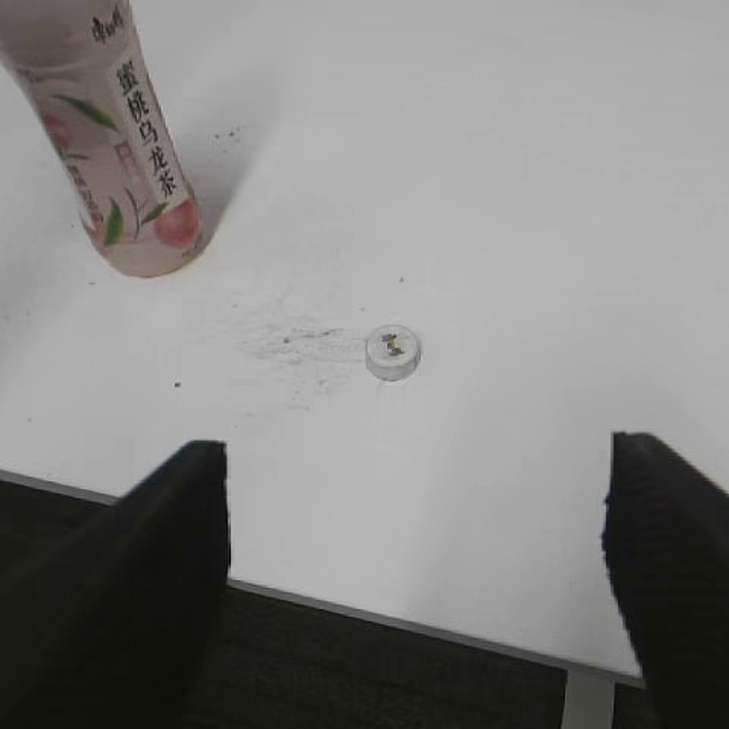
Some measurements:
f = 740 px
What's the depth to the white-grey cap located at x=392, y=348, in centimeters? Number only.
39.2

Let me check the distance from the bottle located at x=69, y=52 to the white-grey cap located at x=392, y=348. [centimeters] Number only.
19.8

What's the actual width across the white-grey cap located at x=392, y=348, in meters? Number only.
0.028

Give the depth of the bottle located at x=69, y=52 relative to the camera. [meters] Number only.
0.320

